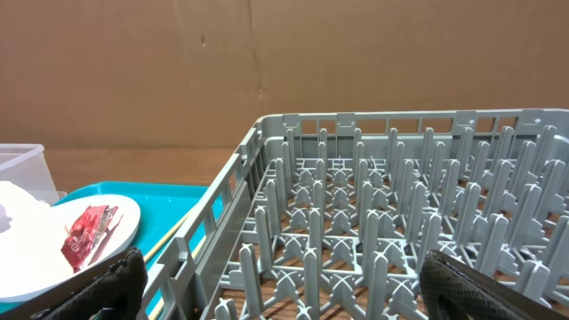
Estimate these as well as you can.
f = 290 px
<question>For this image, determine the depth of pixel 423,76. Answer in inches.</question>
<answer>About 20.7 inches from the camera.</answer>
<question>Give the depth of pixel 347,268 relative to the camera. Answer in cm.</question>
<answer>31.2 centimetres, roughly.</answer>
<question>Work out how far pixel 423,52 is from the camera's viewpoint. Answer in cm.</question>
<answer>That's 50.7 centimetres.</answer>
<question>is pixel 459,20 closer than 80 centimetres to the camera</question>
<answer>Yes.</answer>
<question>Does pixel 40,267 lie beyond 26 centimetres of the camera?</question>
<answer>Yes.</answer>
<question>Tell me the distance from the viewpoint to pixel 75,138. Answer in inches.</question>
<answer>Its depth is about 28.6 inches.</answer>
